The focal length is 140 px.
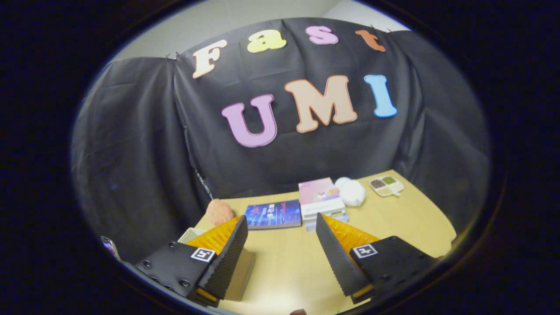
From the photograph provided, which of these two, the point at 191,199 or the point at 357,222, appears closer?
the point at 357,222

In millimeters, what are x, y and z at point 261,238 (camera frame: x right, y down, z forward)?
(-84, 334, 481)

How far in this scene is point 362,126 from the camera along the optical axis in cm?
69.9

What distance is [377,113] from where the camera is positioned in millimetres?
656

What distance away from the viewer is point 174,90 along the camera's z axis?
26.23 inches

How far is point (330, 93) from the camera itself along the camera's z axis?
2.149 ft

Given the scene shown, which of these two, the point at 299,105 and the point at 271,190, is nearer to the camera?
the point at 299,105

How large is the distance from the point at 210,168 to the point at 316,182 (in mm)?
675

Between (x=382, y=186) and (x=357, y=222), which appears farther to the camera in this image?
(x=382, y=186)

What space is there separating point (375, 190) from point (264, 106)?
75.5 centimetres

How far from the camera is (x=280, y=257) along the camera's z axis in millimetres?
380

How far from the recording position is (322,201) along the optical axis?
51.0cm

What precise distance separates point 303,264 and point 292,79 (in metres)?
0.921

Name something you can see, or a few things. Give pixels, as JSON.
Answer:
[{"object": "box", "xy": [243, 271]}, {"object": "bench", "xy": [415, 223]}]

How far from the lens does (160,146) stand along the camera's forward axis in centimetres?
61.9

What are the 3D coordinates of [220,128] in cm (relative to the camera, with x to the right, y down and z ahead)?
(-37.6, -23.7, 78.1)

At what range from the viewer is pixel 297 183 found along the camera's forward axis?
87.8 centimetres

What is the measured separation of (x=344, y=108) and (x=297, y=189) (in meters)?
0.621
